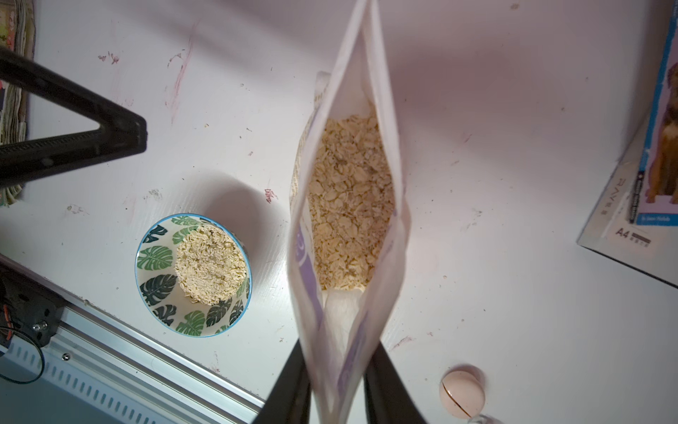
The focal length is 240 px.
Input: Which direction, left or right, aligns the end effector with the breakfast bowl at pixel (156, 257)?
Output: Left.
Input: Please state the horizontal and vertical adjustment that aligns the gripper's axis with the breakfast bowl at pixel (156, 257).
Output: Left by 7.6 inches; down by 2.7 inches.
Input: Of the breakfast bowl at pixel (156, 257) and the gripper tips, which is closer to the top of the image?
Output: The breakfast bowl at pixel (156, 257).
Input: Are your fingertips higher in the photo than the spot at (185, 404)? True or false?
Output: True.
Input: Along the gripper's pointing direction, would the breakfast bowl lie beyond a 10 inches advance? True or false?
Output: False.
